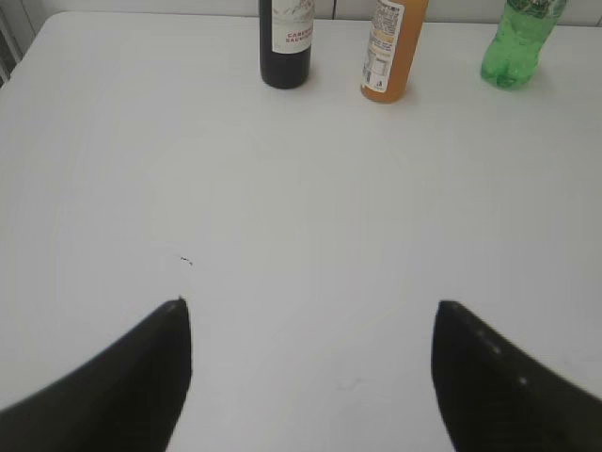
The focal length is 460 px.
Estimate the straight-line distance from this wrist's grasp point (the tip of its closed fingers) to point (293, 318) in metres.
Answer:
0.236

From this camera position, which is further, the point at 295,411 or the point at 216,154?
the point at 216,154

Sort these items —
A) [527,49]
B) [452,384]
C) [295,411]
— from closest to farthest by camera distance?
1. [452,384]
2. [295,411]
3. [527,49]

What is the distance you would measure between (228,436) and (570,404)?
0.267 metres

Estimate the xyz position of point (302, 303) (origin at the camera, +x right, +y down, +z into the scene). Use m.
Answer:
(-0.001, 0.071, 0.359)

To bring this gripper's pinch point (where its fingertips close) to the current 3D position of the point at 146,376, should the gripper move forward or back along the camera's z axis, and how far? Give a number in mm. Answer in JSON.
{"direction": "back", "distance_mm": 29}

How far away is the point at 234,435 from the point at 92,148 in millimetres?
301

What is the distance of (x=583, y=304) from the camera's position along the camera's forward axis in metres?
0.375

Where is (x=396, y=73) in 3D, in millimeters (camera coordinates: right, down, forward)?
(100, -150, 500)

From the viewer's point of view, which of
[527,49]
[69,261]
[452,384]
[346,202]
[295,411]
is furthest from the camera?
[527,49]

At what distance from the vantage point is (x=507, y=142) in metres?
0.500

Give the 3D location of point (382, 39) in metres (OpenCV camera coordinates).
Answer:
(0.079, -0.176, 0.472)

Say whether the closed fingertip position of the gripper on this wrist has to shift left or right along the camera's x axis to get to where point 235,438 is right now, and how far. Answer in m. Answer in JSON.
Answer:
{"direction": "left", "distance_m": 0.046}

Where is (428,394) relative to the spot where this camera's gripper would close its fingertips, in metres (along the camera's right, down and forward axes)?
(0.083, 0.093, 0.200)

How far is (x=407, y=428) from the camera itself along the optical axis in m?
0.306

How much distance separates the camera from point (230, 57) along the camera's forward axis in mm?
567

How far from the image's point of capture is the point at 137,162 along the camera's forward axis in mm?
444

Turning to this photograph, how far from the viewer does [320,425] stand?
30.5 cm

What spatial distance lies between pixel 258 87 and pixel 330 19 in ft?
0.665

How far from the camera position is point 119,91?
50.7 centimetres

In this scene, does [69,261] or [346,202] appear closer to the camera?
[69,261]

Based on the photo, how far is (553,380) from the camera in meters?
0.081

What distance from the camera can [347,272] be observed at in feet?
1.245

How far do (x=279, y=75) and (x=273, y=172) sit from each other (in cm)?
13.7

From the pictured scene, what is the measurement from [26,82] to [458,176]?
46.6 cm

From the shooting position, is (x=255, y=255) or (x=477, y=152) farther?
(x=477, y=152)

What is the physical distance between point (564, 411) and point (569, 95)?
597mm
